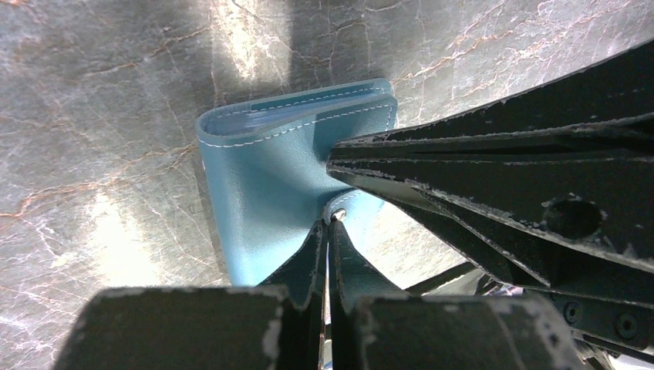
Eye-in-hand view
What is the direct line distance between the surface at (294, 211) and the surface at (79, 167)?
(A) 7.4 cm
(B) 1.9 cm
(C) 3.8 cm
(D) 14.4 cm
A
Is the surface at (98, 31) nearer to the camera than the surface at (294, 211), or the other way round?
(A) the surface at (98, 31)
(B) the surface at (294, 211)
A
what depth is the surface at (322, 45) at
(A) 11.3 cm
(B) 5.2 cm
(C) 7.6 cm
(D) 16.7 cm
A
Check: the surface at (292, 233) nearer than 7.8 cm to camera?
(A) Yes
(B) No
B
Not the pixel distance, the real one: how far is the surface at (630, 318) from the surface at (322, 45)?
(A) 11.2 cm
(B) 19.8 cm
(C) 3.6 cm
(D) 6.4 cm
A
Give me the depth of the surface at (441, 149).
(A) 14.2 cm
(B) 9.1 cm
B
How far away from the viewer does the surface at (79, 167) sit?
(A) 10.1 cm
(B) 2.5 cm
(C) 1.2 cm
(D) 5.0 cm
A
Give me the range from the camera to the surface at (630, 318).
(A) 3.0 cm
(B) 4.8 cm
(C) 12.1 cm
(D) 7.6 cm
D
